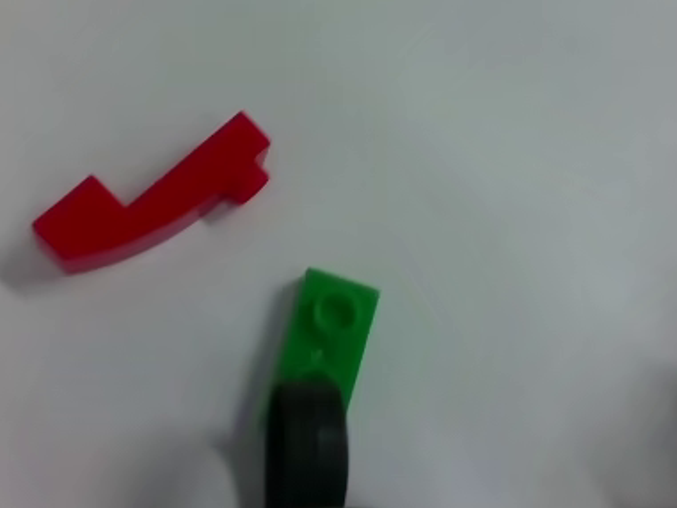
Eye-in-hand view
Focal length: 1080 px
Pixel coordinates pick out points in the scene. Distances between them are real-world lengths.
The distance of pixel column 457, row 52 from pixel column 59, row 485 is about 12.9 cm.
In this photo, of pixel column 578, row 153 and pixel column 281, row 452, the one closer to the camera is pixel column 281, row 452.
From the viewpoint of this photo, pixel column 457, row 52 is 24.9 cm away.
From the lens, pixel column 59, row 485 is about 21.0 cm away.
